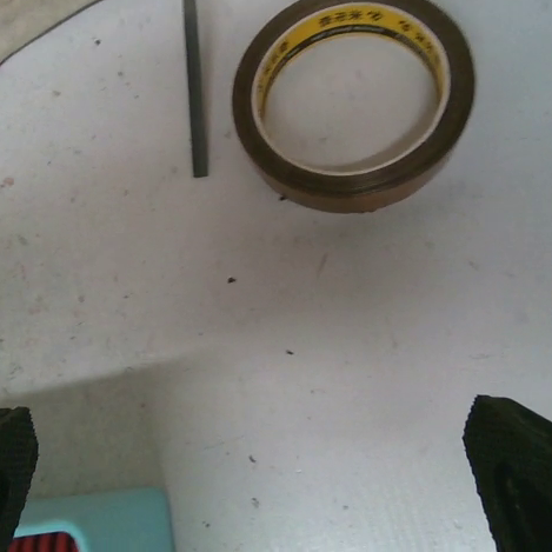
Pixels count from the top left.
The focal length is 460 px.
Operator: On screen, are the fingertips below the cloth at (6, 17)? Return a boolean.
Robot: True.
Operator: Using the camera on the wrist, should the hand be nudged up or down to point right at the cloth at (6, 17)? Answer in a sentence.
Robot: Shift up.
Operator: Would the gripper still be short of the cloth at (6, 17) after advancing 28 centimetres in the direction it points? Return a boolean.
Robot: False
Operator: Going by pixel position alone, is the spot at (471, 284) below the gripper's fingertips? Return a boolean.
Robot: False.
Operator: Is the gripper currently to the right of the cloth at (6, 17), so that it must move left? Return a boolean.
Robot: True
